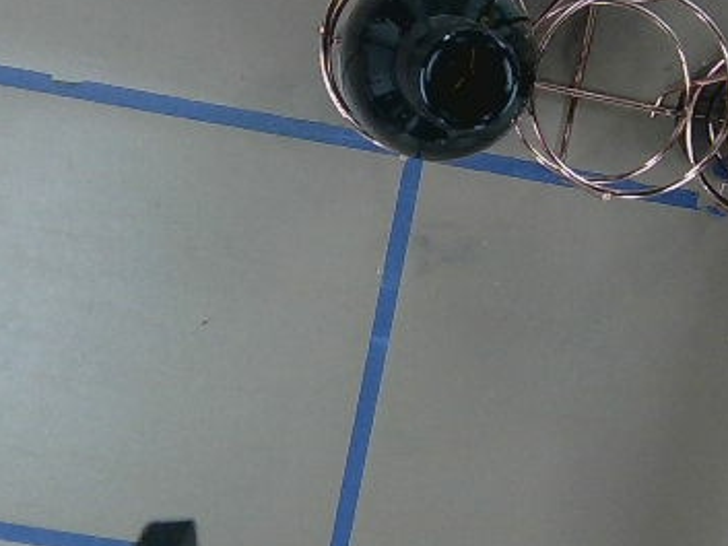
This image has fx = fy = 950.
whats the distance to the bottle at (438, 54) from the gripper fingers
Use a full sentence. Right now, the bottle at (438, 54) is 5 inches from the gripper tips.
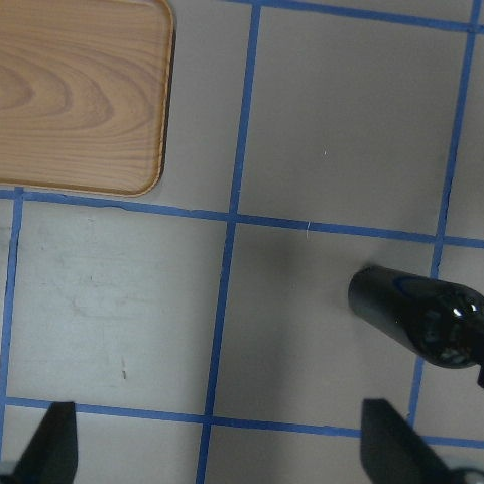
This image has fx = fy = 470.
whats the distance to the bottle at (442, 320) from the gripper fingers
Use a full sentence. Right now, the bottle at (442, 320) is 11 inches from the gripper tips.
